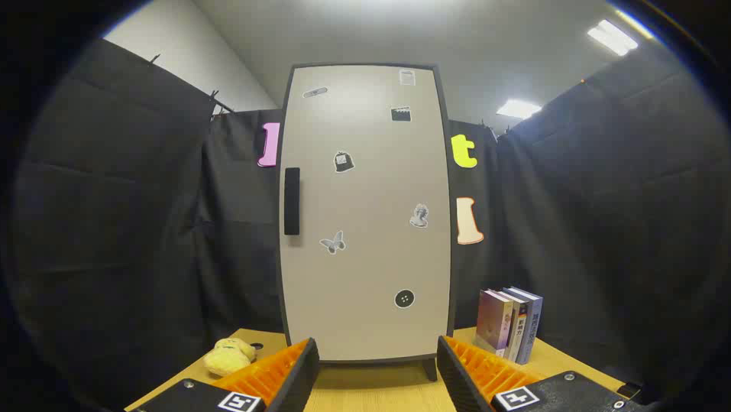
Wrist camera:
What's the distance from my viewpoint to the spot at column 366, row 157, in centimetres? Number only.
51.7
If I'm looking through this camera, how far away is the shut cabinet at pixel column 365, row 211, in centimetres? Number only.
50.4
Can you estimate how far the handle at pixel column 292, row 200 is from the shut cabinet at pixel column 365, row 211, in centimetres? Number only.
15.1
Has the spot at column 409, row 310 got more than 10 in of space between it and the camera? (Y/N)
Y
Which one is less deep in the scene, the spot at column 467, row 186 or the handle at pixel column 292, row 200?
handle at pixel column 292, row 200
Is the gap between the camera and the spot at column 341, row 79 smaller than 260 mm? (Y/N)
N
